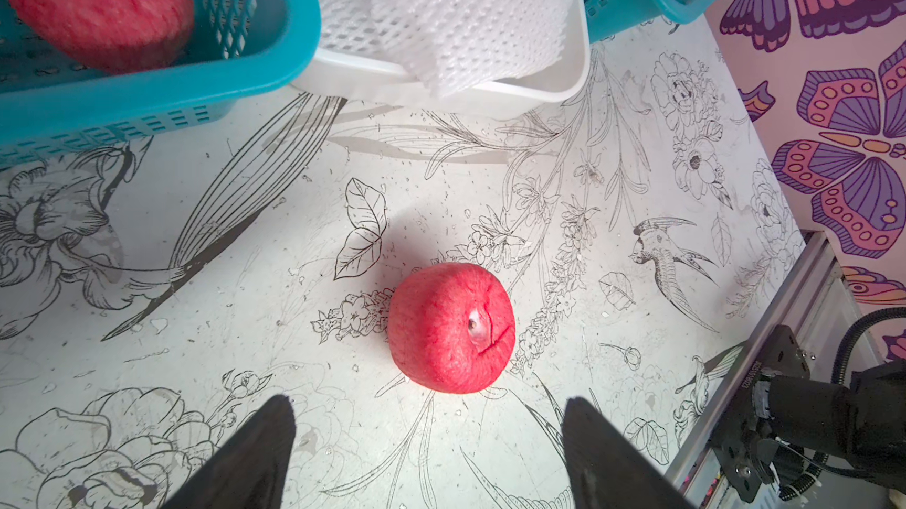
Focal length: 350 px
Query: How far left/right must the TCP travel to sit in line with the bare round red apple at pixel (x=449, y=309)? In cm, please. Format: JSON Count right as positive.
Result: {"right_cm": 0.9}
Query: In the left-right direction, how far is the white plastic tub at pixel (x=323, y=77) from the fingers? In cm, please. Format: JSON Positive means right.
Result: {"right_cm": -6.5}
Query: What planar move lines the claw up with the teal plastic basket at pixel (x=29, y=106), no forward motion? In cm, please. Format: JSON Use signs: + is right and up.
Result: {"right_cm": -11.5, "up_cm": 6.9}
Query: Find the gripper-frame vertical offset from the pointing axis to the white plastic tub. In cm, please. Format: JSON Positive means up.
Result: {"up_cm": 6.2}
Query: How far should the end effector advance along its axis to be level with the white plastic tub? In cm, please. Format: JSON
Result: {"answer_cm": 16.5}
